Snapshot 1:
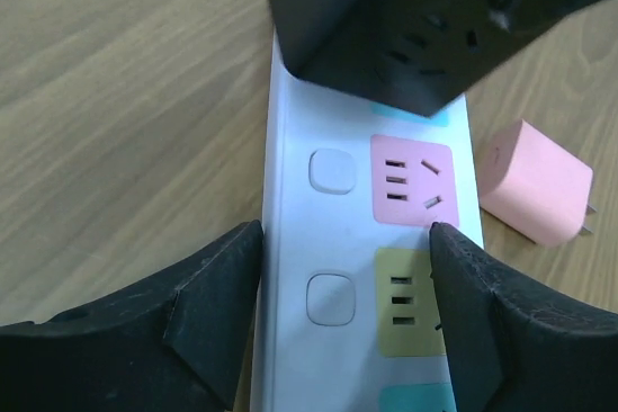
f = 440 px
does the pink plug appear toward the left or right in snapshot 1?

Right.

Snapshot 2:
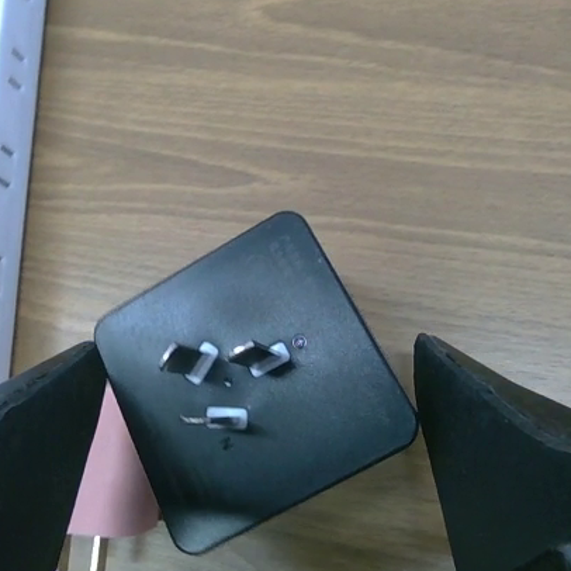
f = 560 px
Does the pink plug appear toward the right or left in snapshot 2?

Left.

